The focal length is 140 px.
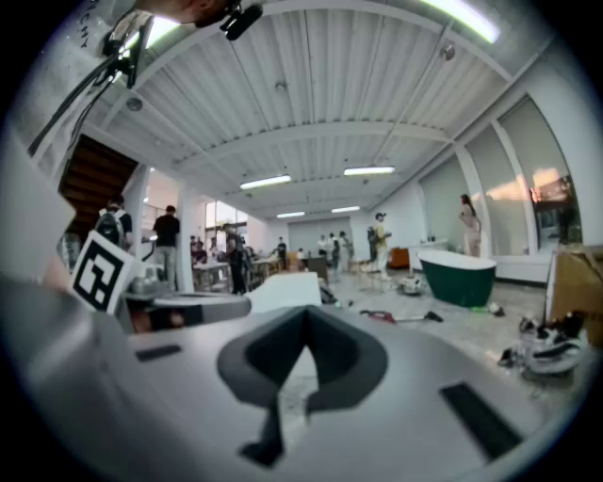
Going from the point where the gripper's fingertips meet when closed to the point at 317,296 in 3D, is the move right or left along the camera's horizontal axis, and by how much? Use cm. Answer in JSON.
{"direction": "right", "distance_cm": 11.3}

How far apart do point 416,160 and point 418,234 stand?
6.877 ft

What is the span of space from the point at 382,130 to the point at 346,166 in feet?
4.897

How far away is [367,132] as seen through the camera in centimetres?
189.9

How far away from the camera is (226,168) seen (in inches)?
115.58

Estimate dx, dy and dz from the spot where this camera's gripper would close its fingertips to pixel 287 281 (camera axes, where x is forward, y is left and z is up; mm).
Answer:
(1815, 241, -563)

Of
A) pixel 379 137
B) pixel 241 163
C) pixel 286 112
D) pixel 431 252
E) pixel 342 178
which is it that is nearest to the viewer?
pixel 286 112

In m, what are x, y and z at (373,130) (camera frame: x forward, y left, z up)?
(1.869, -1.116, 1.757)

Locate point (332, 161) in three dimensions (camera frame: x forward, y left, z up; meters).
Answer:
(3.122, -0.634, 1.813)

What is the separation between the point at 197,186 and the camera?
2.880 metres

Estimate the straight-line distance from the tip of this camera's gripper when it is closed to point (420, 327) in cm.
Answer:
183.8

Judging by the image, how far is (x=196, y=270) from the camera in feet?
9.685

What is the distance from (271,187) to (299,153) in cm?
161.2

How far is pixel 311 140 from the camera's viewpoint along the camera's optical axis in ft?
7.963

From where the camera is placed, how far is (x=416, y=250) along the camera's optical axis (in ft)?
10.174

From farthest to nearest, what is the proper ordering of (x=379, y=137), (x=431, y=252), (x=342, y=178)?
(x=342, y=178) > (x=379, y=137) > (x=431, y=252)

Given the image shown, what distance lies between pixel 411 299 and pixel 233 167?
174.17 inches

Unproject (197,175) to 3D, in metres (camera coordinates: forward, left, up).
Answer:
(2.860, 2.694, 1.536)

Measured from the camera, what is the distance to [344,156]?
2.952 m

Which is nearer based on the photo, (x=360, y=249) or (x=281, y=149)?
(x=281, y=149)

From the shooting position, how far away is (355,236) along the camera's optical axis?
18.303 feet

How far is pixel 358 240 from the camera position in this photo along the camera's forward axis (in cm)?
555.4

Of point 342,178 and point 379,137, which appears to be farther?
point 342,178

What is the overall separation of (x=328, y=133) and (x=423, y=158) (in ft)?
8.767

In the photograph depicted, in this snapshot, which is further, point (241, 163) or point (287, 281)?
point (241, 163)

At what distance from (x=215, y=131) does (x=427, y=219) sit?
5281 mm

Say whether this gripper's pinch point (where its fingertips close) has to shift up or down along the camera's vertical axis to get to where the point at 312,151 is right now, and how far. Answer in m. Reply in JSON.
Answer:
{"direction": "up", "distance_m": 1.880}
